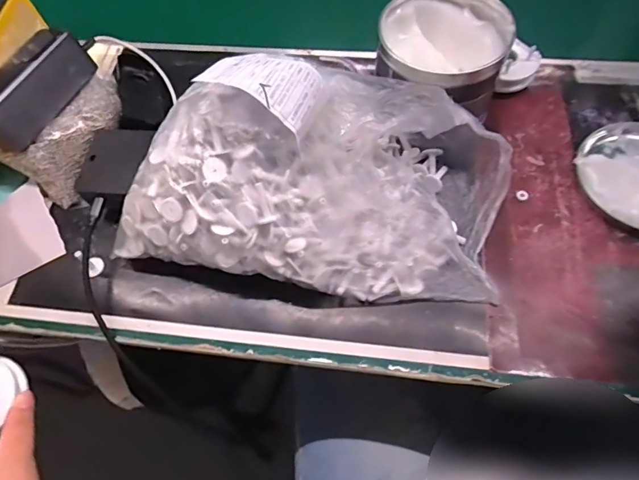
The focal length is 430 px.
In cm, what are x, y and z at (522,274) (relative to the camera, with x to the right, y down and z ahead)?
(18.7, 3.2, 40.1)

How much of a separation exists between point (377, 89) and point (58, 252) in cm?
35.5

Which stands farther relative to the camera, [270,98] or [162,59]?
[162,59]

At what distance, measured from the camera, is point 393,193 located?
0.408 meters

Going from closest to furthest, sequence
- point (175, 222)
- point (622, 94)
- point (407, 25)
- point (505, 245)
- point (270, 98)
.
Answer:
point (270, 98) < point (175, 222) < point (505, 245) < point (407, 25) < point (622, 94)

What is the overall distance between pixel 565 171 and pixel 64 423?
108.1 centimetres

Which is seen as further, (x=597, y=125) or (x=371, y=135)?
(x=597, y=125)

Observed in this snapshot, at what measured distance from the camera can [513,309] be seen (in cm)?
38.3

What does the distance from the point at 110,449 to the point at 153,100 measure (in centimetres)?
85.7

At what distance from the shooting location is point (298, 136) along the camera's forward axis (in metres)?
0.339

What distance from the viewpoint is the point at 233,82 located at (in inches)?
12.62

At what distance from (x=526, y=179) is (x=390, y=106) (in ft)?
0.583

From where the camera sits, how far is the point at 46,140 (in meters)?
0.439

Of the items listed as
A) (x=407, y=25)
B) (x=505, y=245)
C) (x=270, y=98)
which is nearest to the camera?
(x=270, y=98)

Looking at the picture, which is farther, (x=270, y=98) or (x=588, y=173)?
(x=588, y=173)

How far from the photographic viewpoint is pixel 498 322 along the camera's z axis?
0.377m

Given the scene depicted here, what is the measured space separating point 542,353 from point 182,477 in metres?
0.985

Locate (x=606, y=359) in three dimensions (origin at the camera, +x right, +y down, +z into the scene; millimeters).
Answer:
(238, 99, 359)

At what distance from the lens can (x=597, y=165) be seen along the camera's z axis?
0.426 meters

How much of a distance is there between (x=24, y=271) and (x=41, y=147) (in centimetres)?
12.6

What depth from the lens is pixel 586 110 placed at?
19.16 inches

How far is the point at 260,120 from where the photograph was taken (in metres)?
0.360

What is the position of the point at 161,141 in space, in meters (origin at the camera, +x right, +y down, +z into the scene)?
(-0.138, -0.086, 0.379)
